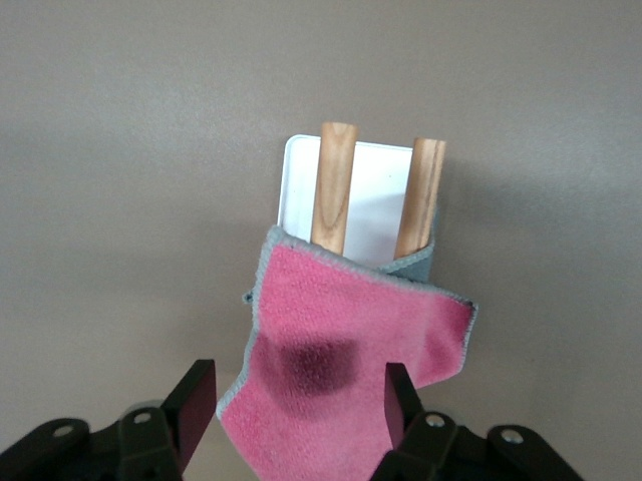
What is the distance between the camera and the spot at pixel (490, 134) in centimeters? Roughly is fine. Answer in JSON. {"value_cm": 27}
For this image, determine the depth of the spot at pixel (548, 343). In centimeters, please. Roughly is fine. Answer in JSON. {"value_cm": 31}
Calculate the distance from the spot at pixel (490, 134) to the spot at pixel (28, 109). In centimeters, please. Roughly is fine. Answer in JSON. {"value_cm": 33}
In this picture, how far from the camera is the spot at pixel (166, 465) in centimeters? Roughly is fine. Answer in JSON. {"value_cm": 8}
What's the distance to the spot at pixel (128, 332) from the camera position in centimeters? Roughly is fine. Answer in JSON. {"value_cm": 31}
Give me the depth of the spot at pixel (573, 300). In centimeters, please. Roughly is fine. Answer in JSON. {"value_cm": 30}
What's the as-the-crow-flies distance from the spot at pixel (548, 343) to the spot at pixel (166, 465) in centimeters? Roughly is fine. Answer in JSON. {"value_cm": 31}
